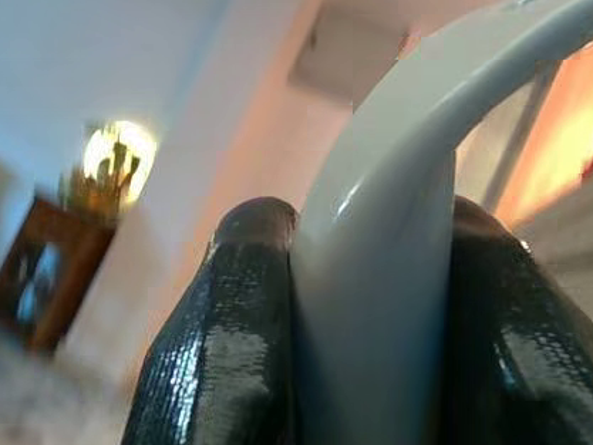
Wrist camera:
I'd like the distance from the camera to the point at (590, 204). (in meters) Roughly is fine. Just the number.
0.93

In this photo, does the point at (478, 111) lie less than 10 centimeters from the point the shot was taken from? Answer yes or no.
yes

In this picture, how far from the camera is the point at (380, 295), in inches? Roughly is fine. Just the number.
3

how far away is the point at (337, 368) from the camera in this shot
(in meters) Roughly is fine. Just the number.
0.07

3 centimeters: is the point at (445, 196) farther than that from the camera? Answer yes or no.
yes

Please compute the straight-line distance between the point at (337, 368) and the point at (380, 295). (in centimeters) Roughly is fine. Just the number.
1

